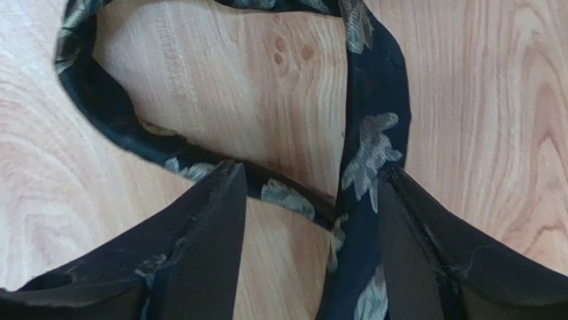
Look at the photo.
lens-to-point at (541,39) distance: 227 millimetres
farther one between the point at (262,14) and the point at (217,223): The point at (262,14)
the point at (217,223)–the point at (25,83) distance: 124 millimetres
